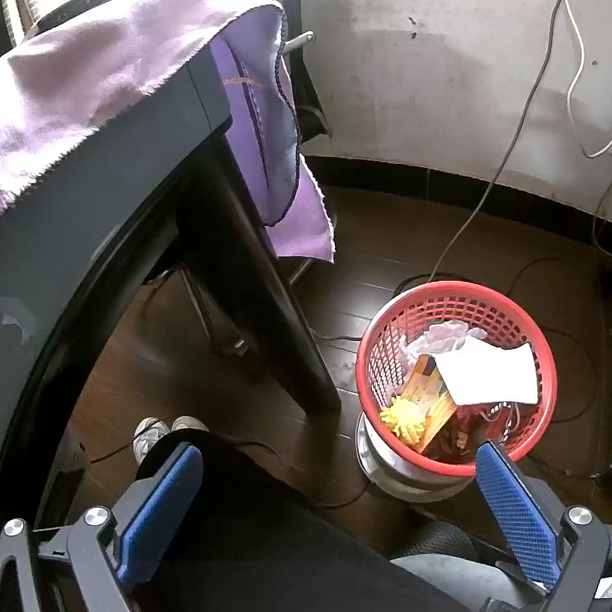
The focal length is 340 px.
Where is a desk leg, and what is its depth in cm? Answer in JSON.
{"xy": [250, 283], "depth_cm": 33.9}
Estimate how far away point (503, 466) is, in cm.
9.1
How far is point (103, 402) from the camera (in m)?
0.830
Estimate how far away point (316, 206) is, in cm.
30.3
